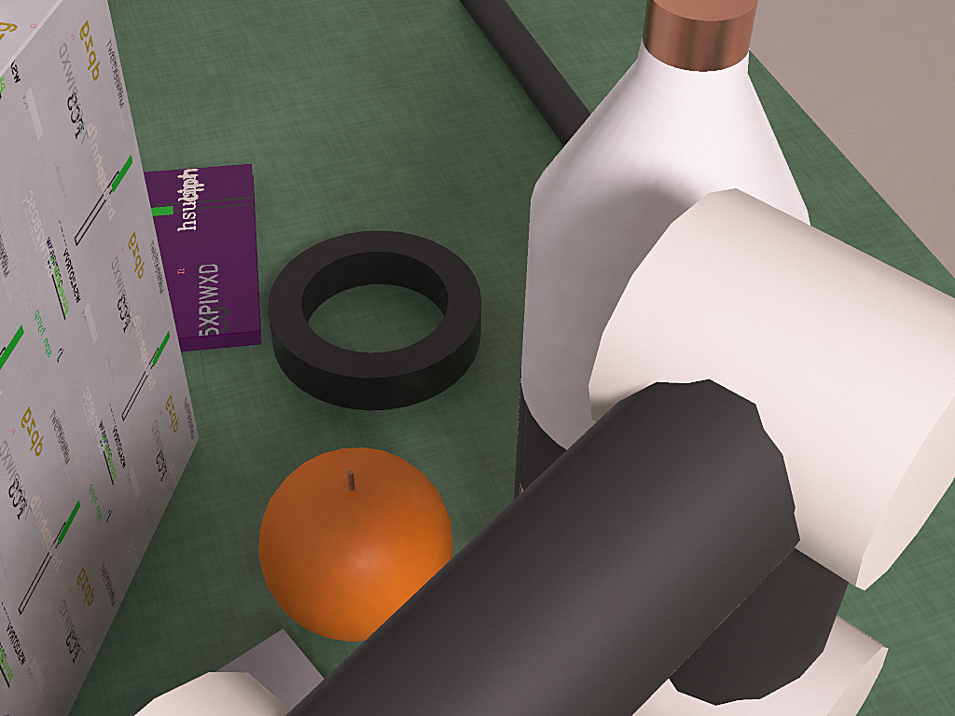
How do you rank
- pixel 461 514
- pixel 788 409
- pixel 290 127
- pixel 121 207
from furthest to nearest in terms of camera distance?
pixel 290 127
pixel 461 514
pixel 121 207
pixel 788 409

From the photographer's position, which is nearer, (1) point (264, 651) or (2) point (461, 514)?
(1) point (264, 651)

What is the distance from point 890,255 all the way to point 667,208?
0.418 meters

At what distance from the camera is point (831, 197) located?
0.795 m

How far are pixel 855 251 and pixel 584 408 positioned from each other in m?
0.143

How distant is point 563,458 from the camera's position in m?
0.302

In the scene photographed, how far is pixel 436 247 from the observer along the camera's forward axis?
72.3 cm

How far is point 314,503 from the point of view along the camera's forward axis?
53.9cm

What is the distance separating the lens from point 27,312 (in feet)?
1.511

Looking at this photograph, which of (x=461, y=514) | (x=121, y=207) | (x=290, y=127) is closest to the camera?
(x=121, y=207)

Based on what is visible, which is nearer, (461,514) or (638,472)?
(638,472)

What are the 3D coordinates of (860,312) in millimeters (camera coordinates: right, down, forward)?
(82, -10, 285)

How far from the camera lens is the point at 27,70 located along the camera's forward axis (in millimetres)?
433

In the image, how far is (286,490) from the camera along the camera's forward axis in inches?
21.75

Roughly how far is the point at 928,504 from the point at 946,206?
175.1 centimetres

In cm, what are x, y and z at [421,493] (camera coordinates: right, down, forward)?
(-2.3, 5.6, 55.2)

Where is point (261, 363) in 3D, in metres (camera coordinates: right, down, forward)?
(-0.112, 0.003, 0.694)

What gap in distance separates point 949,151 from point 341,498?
5.686 feet

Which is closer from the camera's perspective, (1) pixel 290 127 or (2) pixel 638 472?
(2) pixel 638 472

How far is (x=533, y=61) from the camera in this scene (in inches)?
33.29

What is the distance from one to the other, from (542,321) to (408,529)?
0.473 feet

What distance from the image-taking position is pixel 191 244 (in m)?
0.743

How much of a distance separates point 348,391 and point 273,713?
38.3cm
